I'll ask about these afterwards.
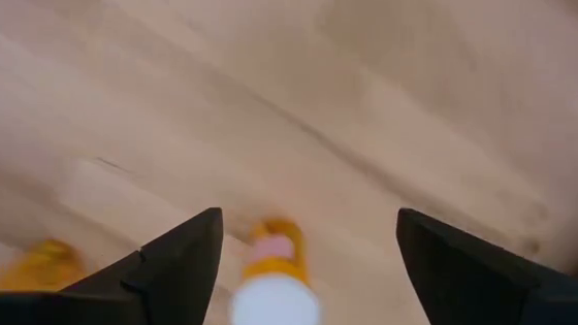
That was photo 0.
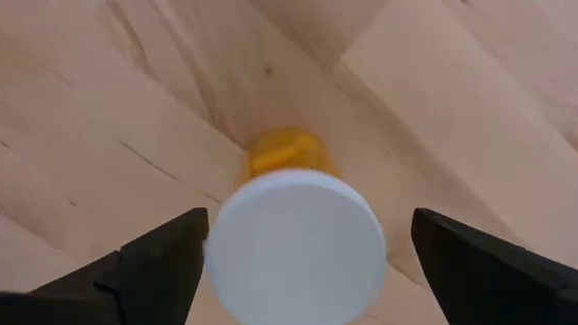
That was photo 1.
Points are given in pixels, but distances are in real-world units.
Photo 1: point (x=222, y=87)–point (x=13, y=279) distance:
0.14 m
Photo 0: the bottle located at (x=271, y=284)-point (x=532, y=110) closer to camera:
The bottle located at (x=271, y=284)
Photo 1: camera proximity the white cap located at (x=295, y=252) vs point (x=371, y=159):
The white cap located at (x=295, y=252)
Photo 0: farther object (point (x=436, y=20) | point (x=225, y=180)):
Point (x=225, y=180)
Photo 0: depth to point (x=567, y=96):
0.19 m
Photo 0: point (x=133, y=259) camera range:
0.07 m
